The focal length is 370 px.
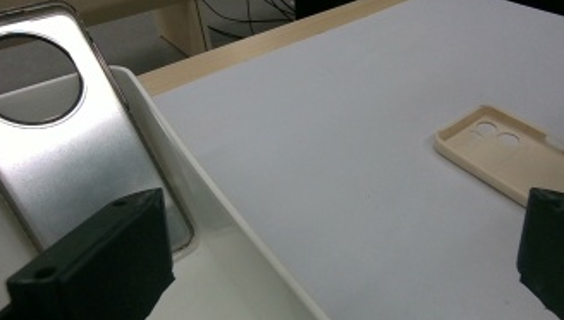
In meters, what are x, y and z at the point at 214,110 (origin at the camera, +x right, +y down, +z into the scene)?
(-0.065, -0.047, 0.372)

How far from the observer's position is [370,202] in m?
0.268

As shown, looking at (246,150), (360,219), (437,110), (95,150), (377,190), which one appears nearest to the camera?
(95,150)

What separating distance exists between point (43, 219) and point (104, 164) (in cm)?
4.4

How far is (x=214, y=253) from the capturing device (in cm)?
23.8

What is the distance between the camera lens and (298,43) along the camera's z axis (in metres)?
0.477

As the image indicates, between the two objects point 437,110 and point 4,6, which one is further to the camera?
point 4,6

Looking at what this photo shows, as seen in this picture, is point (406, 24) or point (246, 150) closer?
point (246, 150)

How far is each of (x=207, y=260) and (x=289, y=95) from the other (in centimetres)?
20.2

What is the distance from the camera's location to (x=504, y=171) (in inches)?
11.00

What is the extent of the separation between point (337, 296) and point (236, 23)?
2176mm

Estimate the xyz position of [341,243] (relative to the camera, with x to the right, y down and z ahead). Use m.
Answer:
(0.039, 0.055, 0.242)

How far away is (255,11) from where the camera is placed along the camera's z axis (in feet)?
7.272

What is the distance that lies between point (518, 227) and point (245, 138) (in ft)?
0.739

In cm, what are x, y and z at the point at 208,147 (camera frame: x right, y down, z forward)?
(-6.2, -1.1, 33.0)

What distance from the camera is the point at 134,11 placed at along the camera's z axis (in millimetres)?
1576

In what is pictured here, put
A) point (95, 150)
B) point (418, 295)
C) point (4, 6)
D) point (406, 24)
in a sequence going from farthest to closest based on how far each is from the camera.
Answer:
point (4, 6) → point (406, 24) → point (95, 150) → point (418, 295)

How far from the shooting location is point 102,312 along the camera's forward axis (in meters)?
0.069

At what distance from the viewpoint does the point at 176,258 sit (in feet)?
0.793

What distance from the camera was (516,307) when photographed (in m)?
0.198

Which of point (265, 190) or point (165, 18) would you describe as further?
point (165, 18)

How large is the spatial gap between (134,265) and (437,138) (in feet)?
0.916

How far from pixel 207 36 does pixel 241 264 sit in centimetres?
176.2
